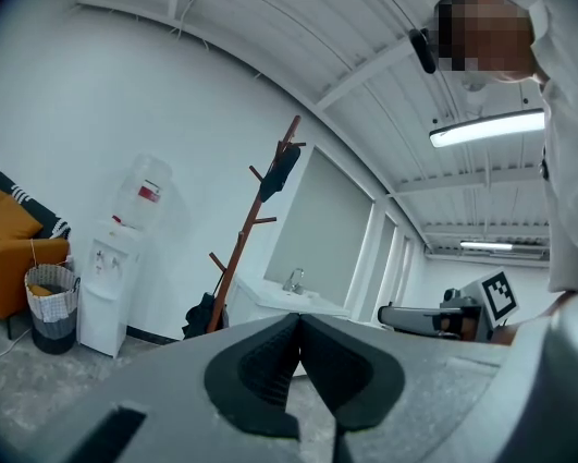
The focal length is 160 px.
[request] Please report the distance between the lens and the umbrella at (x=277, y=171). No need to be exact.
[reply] 0.6 m
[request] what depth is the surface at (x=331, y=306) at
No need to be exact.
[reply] 1.5 m
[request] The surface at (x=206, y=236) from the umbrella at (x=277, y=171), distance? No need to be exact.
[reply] 0.9 m
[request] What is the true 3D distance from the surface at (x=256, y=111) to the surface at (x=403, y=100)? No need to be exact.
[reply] 1.6 m
